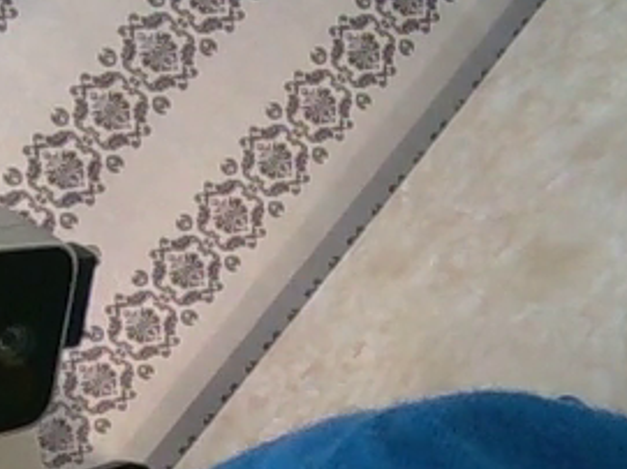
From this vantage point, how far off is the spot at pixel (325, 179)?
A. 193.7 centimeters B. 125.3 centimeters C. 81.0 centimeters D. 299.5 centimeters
C
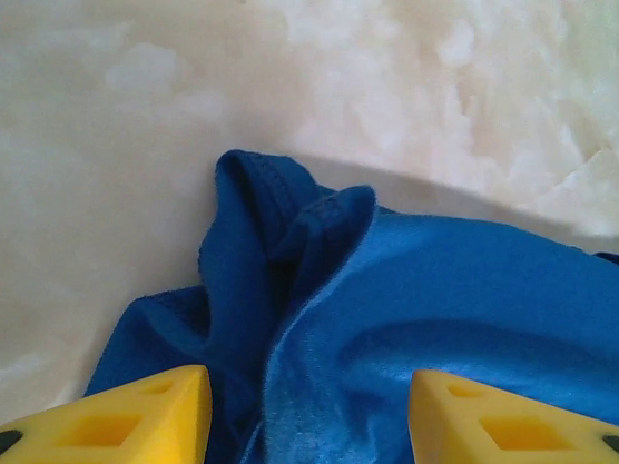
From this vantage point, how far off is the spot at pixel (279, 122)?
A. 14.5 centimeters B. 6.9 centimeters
A
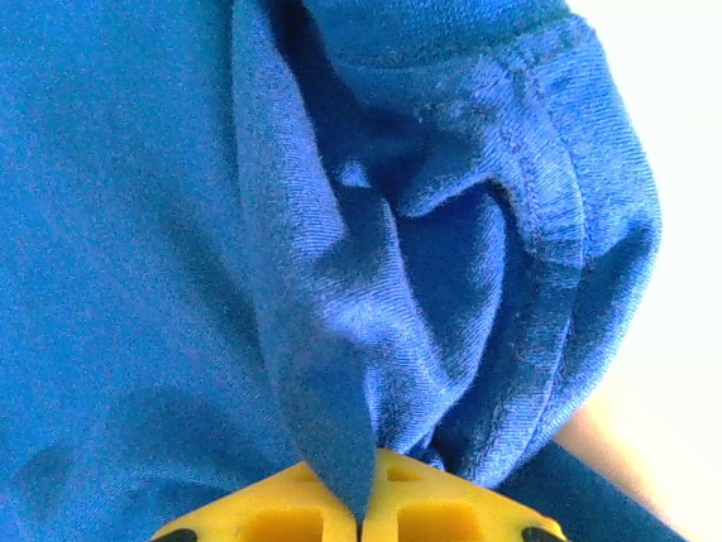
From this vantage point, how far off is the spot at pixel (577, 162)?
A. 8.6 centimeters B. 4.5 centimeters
A
